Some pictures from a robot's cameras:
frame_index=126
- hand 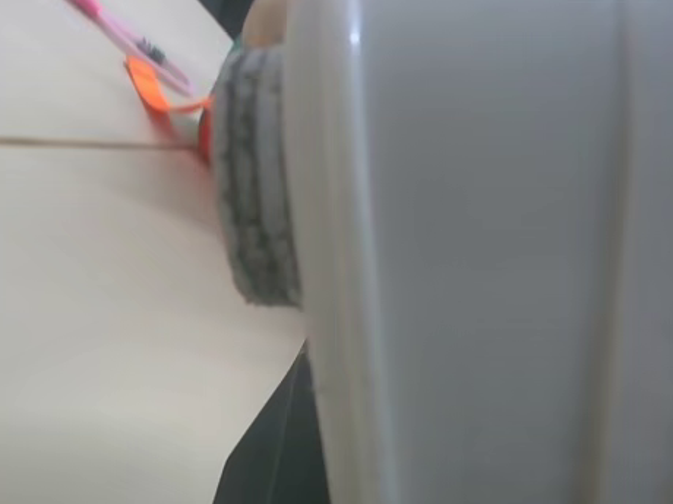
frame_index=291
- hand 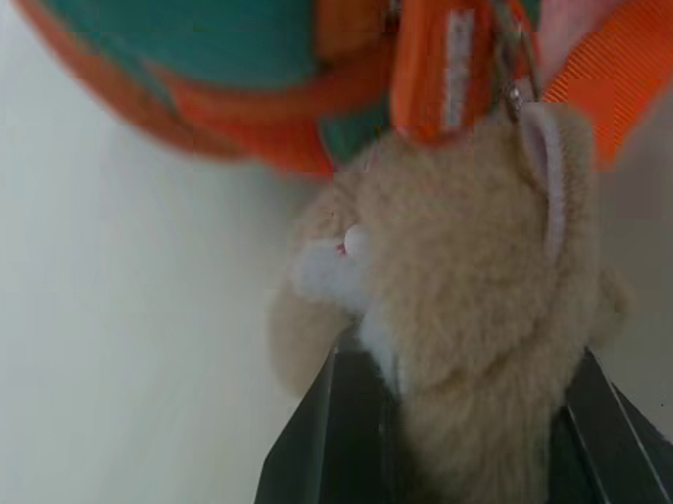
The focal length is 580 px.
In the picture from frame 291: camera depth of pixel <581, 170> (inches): 3
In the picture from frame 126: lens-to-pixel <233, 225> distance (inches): 2
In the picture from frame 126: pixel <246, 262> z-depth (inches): 2
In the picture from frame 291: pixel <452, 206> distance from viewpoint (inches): 3
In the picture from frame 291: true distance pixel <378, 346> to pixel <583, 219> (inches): 1
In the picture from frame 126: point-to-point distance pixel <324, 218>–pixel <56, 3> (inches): 18
